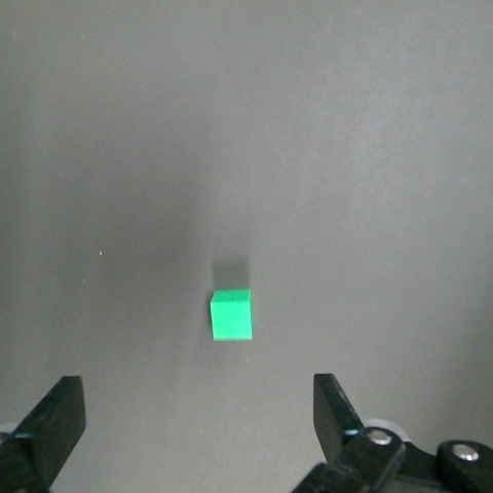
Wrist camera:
[INFO] TCP approach offset of the green cube at (x=231, y=314): 190mm
[INFO] the green cube at (x=231, y=314) lateral side vs the fingertips: right
